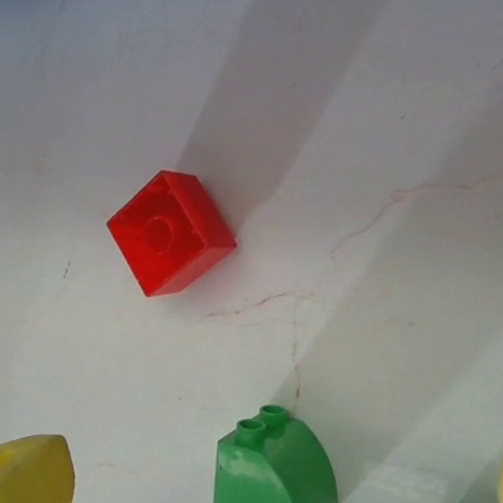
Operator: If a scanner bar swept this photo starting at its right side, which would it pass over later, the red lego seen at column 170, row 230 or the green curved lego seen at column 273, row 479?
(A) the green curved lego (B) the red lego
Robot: B
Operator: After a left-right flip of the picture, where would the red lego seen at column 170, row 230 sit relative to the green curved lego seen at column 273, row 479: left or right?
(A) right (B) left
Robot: A
